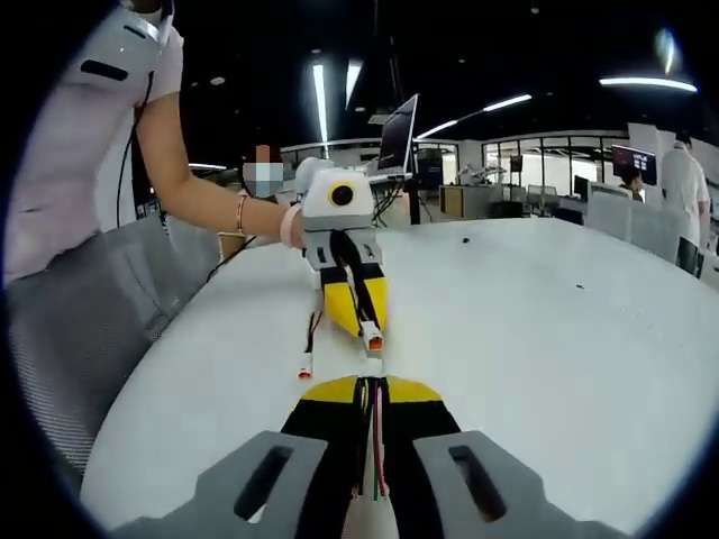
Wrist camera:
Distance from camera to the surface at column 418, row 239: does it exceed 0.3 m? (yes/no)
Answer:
yes
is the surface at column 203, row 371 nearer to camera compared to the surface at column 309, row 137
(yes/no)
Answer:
yes
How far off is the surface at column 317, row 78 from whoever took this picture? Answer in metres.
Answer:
Looks like 2.433 m.
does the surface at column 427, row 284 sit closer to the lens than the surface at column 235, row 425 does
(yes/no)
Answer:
no
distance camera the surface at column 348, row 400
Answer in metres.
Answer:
0.085 m from the camera.
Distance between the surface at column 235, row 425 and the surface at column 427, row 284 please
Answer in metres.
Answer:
About 0.274 m.
